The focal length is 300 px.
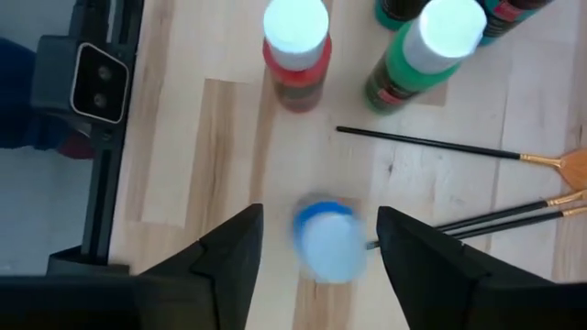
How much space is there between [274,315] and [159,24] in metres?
0.233

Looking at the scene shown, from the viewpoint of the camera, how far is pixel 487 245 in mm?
212

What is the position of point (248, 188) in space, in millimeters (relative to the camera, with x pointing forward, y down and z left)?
(219, 16, 33)

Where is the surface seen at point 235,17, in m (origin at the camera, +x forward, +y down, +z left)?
(0.223, -0.112, 0.044)

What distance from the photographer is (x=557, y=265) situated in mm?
210

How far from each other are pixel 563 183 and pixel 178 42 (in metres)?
0.300

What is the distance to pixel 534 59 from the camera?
215 millimetres

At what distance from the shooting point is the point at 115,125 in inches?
8.19

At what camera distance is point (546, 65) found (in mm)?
215

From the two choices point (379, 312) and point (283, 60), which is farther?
point (379, 312)

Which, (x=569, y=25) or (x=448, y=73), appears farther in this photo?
(x=569, y=25)

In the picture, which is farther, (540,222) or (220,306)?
(540,222)

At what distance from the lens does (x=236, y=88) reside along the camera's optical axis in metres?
0.221

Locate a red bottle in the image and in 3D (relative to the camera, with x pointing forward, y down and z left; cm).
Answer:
(295,48), at (12.2, -4.8, -0.1)

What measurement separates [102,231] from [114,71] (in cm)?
11.7

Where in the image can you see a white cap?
[329,240]

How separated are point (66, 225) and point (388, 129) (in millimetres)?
277

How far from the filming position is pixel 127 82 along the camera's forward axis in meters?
0.213

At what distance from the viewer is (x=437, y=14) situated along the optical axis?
11.9cm
